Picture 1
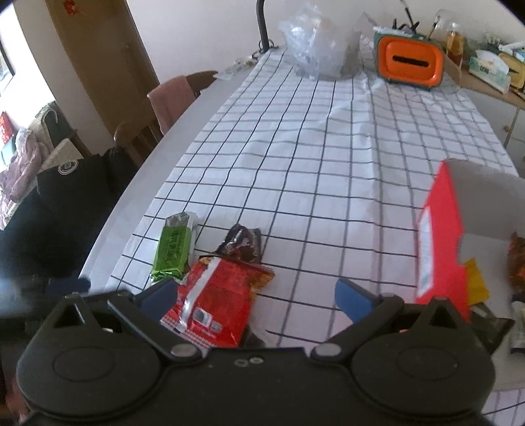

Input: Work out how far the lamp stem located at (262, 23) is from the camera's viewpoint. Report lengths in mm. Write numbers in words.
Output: six hundred thirty-five millimetres
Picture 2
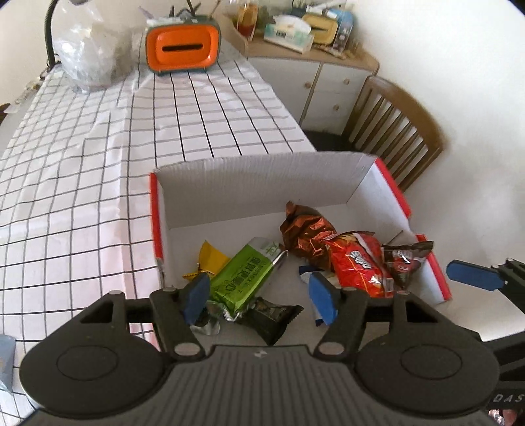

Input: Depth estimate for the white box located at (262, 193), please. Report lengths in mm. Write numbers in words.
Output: three hundred millimetres
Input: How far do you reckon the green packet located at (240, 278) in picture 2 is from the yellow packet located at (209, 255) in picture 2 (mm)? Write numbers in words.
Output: fifty millimetres
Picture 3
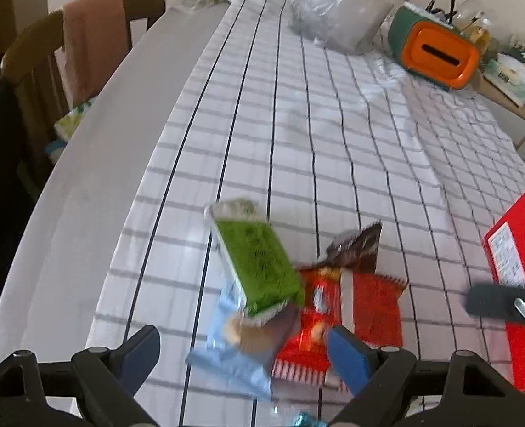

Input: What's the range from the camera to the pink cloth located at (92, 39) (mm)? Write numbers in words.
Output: six hundred three millimetres
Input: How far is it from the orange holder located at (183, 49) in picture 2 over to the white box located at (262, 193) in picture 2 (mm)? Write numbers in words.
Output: four hundred sixty-seven millimetres
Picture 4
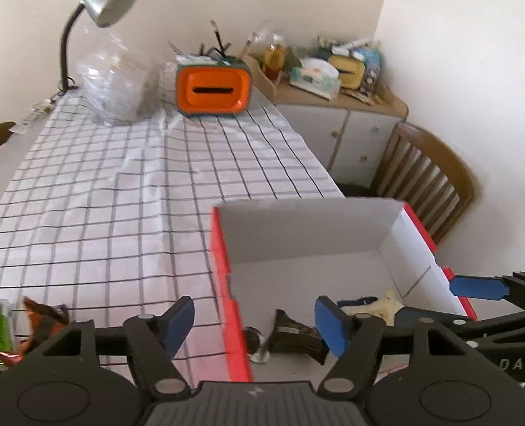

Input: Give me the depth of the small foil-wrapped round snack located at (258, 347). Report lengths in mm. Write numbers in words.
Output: three hundred three millimetres
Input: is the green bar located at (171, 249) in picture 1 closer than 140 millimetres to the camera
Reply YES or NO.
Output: NO
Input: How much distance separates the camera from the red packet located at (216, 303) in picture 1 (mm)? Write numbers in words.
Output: two hundred thirty-one millimetres
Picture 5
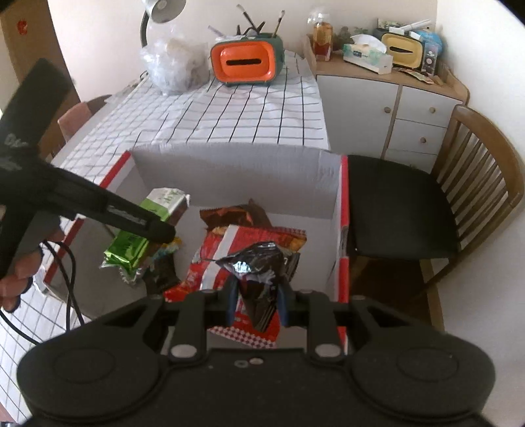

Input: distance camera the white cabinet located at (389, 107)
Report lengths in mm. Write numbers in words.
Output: six hundred seventy-seven millimetres
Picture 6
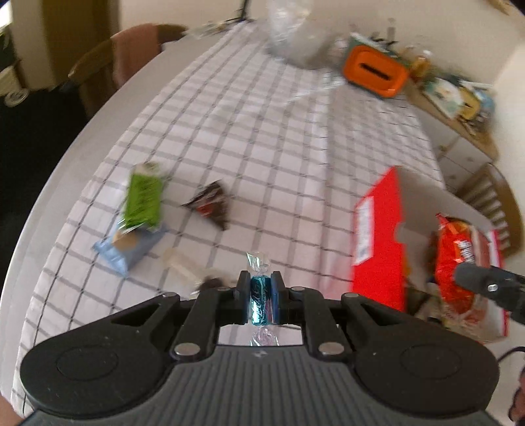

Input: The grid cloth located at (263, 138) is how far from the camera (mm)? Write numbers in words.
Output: four hundred thirteen millimetres
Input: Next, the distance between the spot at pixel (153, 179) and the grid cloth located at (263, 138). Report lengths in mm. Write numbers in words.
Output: two hundred four millimetres
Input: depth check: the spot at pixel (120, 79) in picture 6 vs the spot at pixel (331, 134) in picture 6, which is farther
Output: the spot at pixel (120, 79) in picture 6
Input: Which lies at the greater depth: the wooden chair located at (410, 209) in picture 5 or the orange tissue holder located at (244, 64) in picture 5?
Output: the wooden chair
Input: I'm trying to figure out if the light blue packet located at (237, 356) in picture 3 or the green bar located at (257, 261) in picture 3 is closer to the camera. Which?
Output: the light blue packet
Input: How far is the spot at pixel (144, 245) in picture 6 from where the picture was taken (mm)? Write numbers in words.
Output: two hundred sixty-nine millimetres
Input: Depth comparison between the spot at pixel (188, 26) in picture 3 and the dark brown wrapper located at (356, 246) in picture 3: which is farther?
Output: the spot at pixel (188, 26) in picture 3
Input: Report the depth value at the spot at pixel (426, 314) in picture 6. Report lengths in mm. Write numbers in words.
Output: two hundred ninety-nine millimetres
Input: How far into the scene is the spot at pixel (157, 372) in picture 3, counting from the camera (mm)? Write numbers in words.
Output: two hundred four millimetres
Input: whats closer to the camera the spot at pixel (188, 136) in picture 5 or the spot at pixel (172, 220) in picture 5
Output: the spot at pixel (172, 220) in picture 5
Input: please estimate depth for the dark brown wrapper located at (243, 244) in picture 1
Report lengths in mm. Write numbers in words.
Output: two hundred sixty-nine millimetres
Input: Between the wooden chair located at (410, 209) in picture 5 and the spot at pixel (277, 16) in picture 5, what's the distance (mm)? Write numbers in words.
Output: nine hundred millimetres
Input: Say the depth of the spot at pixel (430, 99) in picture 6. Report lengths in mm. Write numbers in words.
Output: seven hundred thirty-one millimetres
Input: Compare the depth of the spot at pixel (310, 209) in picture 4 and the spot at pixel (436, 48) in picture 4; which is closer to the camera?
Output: the spot at pixel (310, 209) in picture 4
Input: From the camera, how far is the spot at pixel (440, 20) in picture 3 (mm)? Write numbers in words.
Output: six hundred seven millimetres
